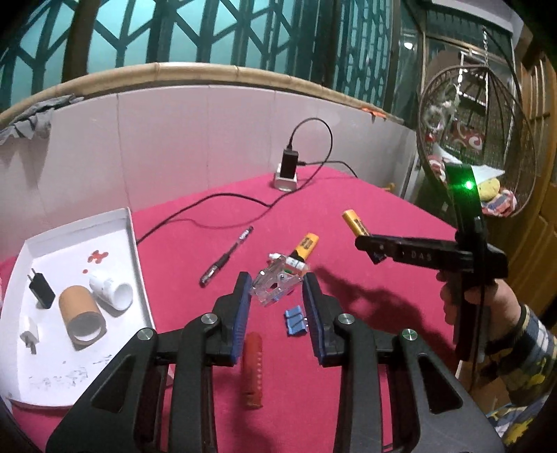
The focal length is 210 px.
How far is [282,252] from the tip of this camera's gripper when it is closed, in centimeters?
20.9

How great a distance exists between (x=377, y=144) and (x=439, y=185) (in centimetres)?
44.2

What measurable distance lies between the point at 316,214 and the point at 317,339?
39.0cm

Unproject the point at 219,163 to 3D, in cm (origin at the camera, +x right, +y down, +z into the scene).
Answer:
(-13.5, -15.4, 48.6)

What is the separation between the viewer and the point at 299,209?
0.46 meters

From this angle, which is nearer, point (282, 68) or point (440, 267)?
point (440, 267)

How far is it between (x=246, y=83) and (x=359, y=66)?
107.5cm

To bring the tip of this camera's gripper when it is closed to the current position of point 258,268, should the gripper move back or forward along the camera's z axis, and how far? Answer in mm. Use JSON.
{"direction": "forward", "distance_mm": 172}

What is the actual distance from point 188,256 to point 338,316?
0.27 metres

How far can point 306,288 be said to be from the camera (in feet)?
0.34

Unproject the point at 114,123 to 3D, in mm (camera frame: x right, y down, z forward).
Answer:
(-295, -192, 274)

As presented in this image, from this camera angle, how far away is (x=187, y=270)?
280mm

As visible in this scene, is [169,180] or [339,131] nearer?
[169,180]

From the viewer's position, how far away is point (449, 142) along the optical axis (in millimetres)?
1187

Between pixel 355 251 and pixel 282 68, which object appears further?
pixel 282 68

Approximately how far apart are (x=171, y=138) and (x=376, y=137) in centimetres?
110.8

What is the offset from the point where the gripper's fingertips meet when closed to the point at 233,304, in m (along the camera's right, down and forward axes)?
(-0.018, -0.002, -0.043)

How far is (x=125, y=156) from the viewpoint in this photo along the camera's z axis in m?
0.32

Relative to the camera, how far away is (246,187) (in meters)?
0.52

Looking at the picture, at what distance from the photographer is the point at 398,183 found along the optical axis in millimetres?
1806

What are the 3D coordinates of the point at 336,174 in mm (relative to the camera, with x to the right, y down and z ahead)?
(204, -184, 692)

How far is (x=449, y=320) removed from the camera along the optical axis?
6.48 inches

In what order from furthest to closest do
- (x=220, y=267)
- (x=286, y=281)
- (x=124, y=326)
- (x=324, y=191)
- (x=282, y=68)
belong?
(x=282, y=68)
(x=324, y=191)
(x=220, y=267)
(x=124, y=326)
(x=286, y=281)

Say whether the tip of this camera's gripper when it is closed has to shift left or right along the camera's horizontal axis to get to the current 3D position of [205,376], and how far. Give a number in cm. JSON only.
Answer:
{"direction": "left", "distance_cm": 2.1}

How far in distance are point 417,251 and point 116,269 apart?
369 millimetres

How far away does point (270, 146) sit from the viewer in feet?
1.87

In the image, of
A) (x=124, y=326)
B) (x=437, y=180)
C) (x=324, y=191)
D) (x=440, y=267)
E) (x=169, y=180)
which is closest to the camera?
(x=440, y=267)
